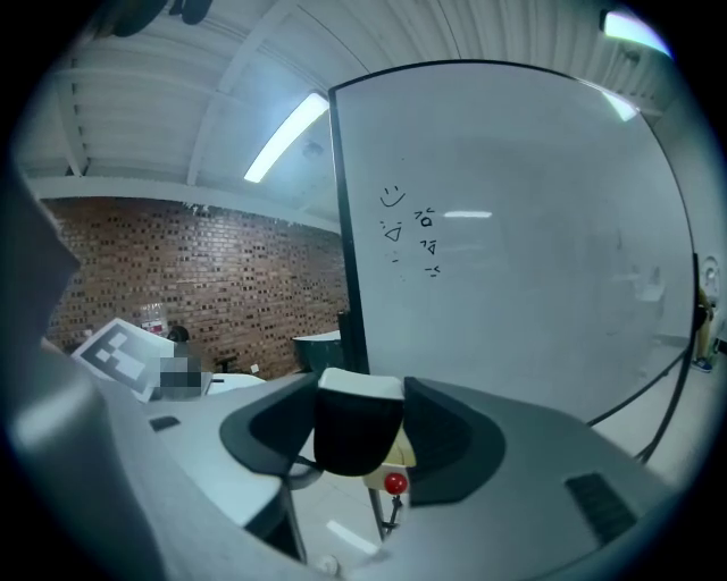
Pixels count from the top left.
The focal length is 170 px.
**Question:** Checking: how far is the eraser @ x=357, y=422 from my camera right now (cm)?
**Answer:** 8.3

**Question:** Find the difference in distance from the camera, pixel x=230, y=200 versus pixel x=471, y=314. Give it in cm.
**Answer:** 157.0

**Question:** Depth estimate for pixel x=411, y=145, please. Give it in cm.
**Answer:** 24.1

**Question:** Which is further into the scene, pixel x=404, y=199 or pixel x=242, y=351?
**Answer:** pixel x=242, y=351

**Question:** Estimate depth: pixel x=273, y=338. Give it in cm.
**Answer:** 213.9

